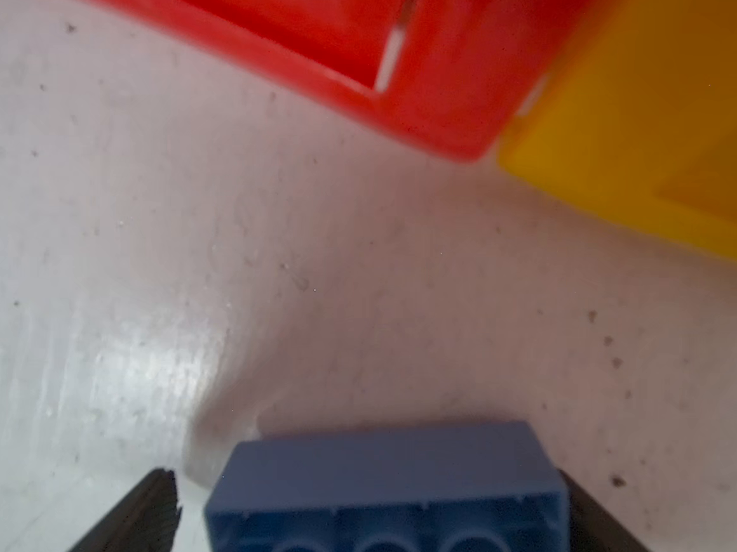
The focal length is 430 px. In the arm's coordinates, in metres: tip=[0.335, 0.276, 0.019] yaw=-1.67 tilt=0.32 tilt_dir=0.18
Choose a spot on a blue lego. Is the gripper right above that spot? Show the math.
Blue lego: pixel (397, 530)
Going straight down, the gripper lands at: (346, 494)
Offset right in the image ~ 0.012 m
Offset up in the image ~ 0.005 m, ignoring height (the point only appears below the landing spot because of the viewpoint)
Image right, in the arm's axes = (cos(yaw), sin(yaw)) = (cos(-1.67), sin(-1.67)) = (-0.099, -0.995)
Image up, in the arm's axes = (-sin(yaw), cos(yaw)) = (0.995, -0.099)
Move = offset right * image right + offset up * image up = 0.012 * (-0.099, -0.995) + 0.005 * (0.995, -0.099) = (0.004, -0.012) m
New position = tip + move = (0.335, 0.276) + (0.004, -0.012) = (0.339, 0.264) m
Distance to move = sqrt(0.004**2 + (-0.012)**2) = 0.013 m
Lined up (within 0.02 m)? 0.013 < 0.02, so yes
